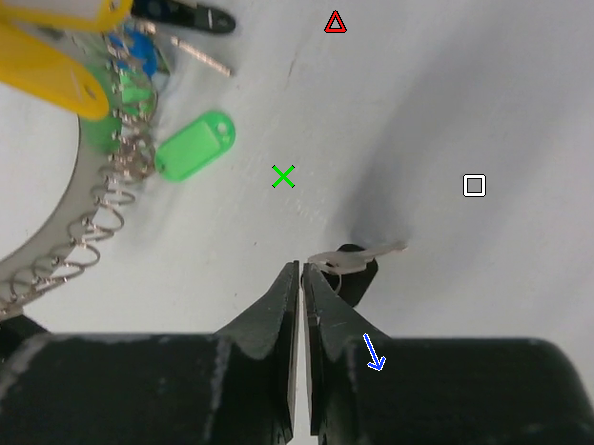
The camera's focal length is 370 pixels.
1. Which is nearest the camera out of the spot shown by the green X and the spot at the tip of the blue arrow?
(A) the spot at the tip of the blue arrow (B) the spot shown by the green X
A
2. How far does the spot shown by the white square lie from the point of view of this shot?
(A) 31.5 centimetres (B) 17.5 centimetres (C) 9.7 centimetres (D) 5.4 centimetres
B
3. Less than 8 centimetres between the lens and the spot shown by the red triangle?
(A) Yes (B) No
B
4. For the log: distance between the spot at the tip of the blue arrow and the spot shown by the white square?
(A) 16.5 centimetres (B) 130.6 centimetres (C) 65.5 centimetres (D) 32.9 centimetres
A
